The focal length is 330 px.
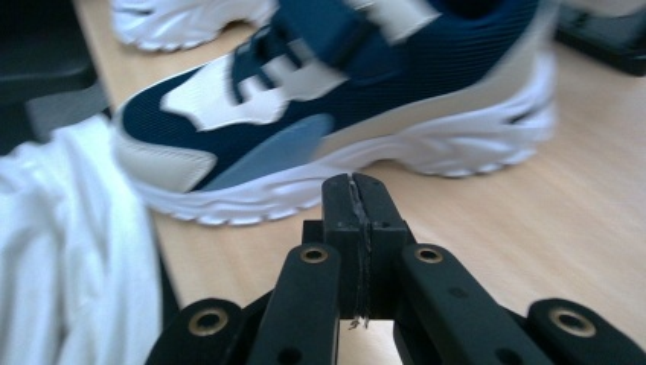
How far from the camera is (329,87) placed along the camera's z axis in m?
0.124

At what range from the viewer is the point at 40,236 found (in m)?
0.210

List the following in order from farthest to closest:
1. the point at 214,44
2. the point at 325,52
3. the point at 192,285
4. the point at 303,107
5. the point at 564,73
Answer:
the point at 214,44, the point at 564,73, the point at 192,285, the point at 303,107, the point at 325,52

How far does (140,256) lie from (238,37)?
7.33 inches

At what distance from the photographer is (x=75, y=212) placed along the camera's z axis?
0.248m

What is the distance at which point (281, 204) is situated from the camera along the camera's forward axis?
161mm

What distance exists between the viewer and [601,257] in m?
0.141

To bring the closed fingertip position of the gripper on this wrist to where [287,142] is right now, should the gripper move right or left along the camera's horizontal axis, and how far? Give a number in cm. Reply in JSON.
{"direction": "left", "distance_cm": 2.3}

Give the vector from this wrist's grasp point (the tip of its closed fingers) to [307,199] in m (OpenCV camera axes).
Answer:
(-0.016, 0.002, 0.053)

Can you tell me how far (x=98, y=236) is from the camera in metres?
0.239

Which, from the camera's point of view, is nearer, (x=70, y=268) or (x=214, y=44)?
(x=70, y=268)

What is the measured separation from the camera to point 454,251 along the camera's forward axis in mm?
149

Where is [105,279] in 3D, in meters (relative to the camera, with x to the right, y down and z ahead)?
(-0.144, 0.065, 0.219)

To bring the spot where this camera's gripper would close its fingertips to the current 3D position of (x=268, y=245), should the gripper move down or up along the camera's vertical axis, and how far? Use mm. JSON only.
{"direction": "down", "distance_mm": 24}

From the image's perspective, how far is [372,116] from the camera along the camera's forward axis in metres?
0.137

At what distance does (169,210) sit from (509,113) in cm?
16.7

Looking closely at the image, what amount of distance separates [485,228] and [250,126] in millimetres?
116

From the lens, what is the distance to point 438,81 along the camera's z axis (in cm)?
12.6

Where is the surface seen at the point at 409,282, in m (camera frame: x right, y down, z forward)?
(0.017, 0.020, 0.066)

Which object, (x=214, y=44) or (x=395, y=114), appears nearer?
(x=395, y=114)

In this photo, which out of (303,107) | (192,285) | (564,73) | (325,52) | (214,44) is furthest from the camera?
(214,44)

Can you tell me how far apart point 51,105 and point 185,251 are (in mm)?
310

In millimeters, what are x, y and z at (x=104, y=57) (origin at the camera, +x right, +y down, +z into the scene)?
(-183, -105, 276)

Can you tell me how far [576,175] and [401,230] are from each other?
0.469 feet

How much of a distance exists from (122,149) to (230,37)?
164 mm

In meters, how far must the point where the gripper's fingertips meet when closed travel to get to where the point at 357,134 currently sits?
0.043
